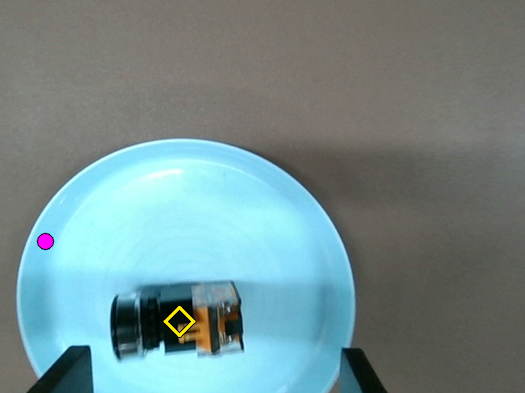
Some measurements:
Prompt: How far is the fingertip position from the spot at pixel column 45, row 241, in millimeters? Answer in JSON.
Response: {"answer_mm": 124}

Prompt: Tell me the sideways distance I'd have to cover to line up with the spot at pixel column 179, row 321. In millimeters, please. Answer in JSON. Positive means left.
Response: {"left_mm": 22}

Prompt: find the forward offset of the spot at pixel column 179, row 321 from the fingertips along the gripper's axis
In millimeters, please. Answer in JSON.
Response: {"answer_mm": 52}

